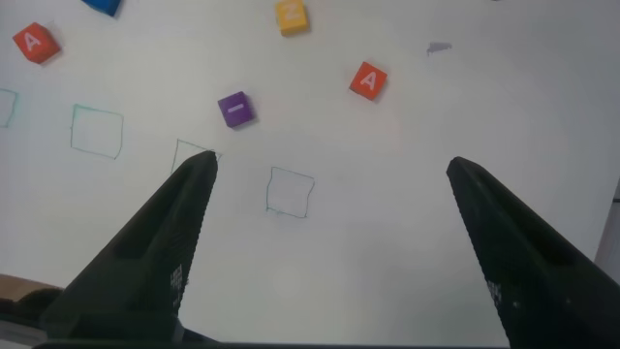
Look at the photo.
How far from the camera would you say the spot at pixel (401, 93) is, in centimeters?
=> 35.5
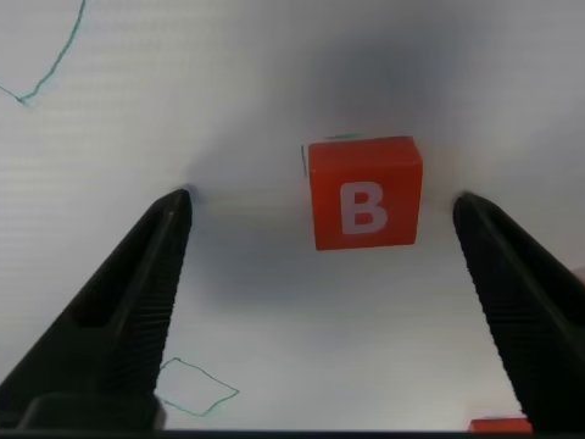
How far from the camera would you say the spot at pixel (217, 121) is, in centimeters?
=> 11.4
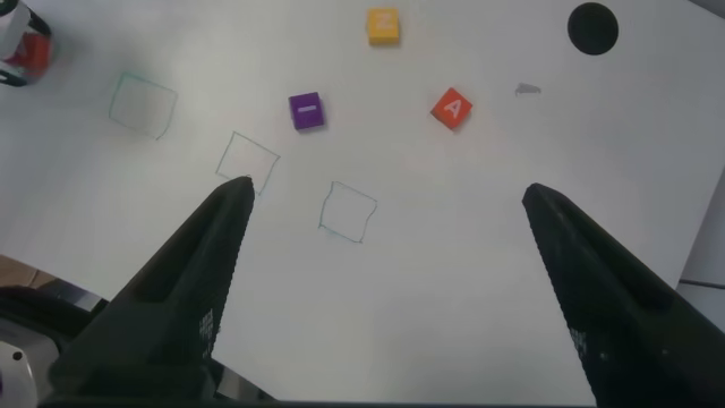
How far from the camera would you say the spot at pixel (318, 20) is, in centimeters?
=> 37.9
